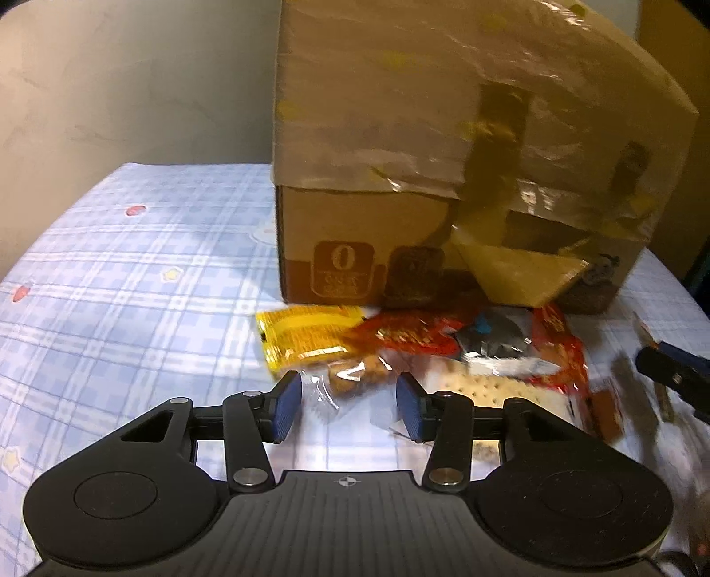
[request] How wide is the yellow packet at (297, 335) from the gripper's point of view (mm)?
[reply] 52 mm.
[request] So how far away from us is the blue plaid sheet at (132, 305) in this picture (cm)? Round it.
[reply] 20 cm.
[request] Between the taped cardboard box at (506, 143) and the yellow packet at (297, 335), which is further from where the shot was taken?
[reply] The yellow packet.
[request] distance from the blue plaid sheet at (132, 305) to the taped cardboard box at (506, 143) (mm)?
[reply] 254 mm.
